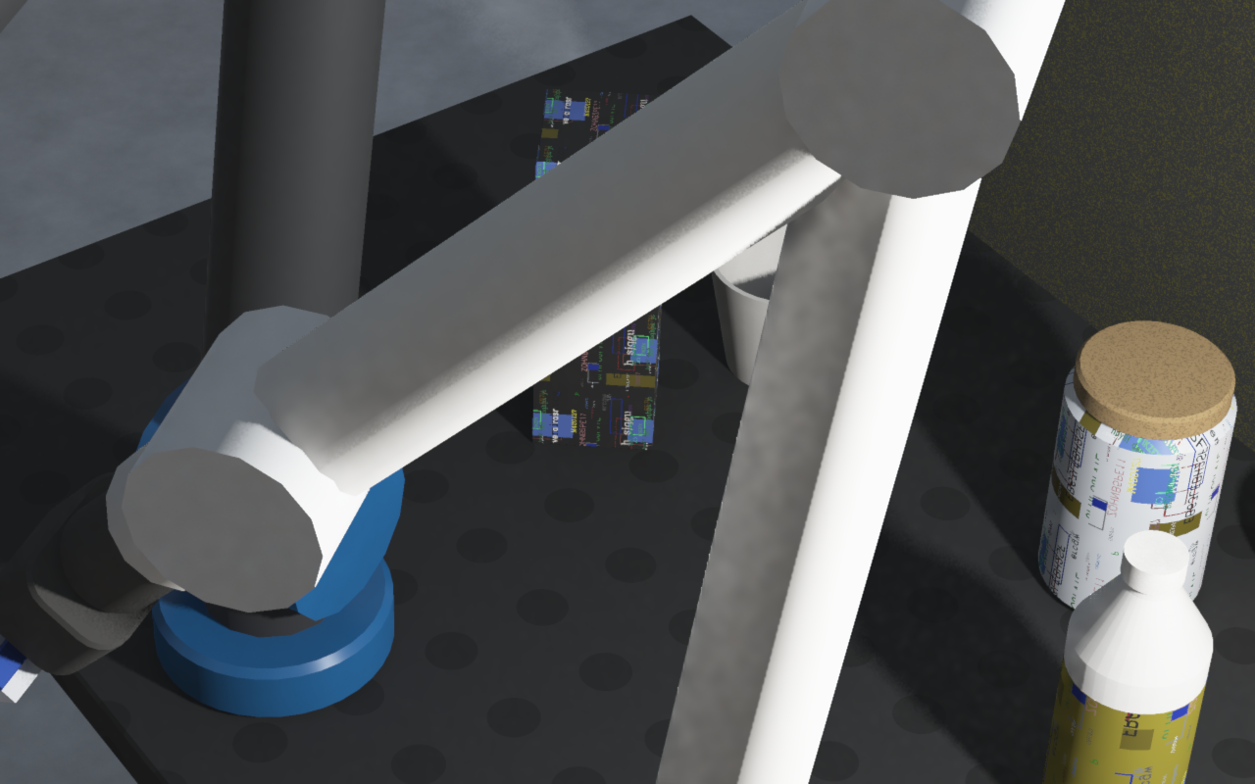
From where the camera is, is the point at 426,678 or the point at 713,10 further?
the point at 713,10

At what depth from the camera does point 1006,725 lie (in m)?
1.583

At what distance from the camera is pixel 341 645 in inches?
61.60

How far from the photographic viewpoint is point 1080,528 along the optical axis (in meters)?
1.608

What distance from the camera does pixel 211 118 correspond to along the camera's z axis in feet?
9.845

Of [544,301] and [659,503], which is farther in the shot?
[659,503]

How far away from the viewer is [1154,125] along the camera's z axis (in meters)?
1.963

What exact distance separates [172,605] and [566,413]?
0.858 ft

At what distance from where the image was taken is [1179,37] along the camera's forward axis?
191.2 centimetres

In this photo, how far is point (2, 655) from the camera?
3.851ft

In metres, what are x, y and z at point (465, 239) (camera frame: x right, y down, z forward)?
(-0.052, -0.049, 1.000)

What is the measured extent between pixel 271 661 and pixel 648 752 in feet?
0.641

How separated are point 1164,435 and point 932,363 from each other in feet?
0.882

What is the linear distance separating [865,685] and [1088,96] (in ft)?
1.834

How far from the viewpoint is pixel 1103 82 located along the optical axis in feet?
6.527

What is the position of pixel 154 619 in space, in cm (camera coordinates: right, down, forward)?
(-24.1, 11.6, 158.1)

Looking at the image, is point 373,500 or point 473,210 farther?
point 473,210
